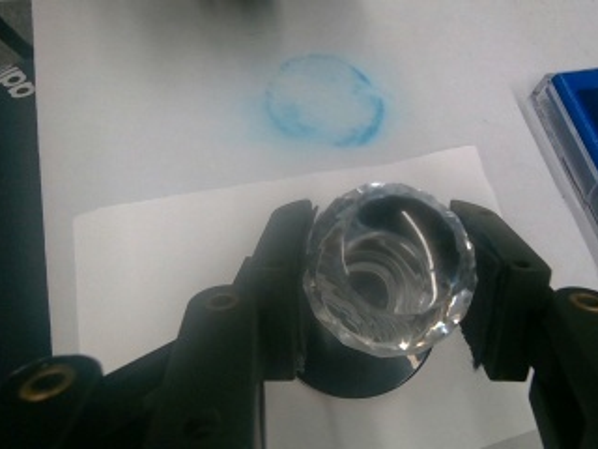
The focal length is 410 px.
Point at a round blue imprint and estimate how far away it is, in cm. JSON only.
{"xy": [324, 101], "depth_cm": 16.7}
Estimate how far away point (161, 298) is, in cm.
13.1
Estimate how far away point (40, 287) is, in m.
0.13
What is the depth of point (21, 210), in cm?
13.8
